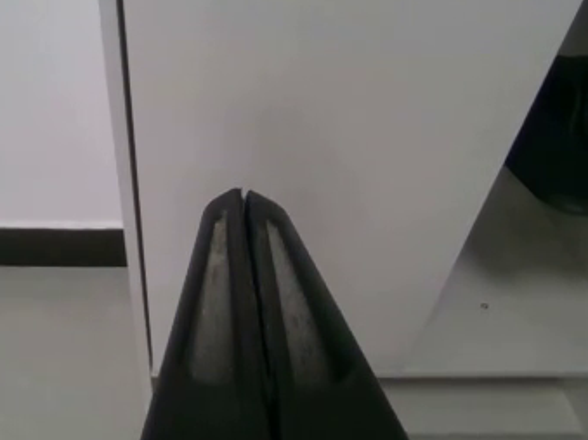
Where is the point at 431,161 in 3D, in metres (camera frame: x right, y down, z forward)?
(0.086, -0.037, 0.390)

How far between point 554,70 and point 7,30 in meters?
0.52

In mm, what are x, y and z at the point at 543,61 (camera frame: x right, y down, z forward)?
(138, -89, 352)

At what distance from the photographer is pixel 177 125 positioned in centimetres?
33.6

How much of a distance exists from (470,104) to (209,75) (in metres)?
0.16

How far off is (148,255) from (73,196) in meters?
0.36

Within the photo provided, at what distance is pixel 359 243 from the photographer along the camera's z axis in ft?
1.42

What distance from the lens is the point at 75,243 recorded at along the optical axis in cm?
74.6

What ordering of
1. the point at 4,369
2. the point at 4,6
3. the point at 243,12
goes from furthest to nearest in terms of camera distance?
the point at 4,369 → the point at 4,6 → the point at 243,12

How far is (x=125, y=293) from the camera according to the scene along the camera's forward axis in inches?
29.73

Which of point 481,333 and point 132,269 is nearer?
point 132,269

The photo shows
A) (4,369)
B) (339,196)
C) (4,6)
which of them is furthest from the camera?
(4,369)

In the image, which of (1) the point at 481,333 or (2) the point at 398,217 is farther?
(1) the point at 481,333

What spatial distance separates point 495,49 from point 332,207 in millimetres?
135

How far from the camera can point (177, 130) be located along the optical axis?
1.109ft

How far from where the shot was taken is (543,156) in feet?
1.58

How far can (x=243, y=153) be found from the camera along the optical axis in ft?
1.18

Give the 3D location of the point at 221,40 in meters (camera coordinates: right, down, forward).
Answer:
(-0.039, -0.096, 0.306)

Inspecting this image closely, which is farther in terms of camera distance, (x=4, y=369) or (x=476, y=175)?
(x=4, y=369)

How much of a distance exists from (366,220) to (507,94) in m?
0.12

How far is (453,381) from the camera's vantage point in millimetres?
718

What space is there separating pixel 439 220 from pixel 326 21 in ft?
0.59

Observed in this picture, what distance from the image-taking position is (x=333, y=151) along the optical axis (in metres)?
0.37
